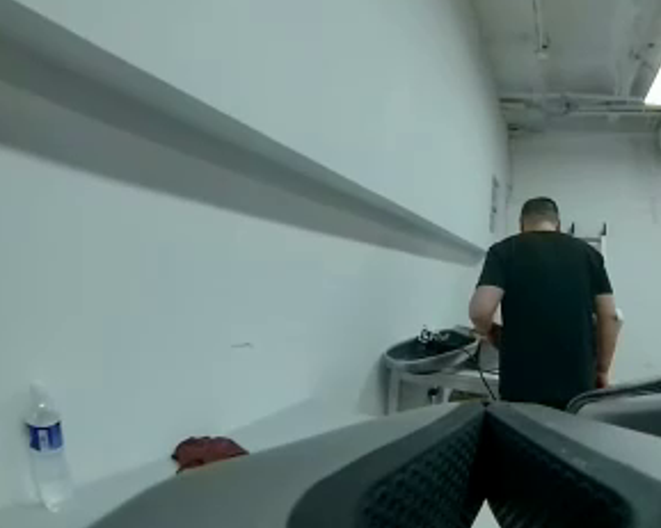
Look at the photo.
- point (321, 49) camera distance: 0.77 m
- point (243, 241) z-depth: 0.89 m
- depth reading for point (364, 225): 1.31 m
- camera range to point (412, 277): 1.71 m
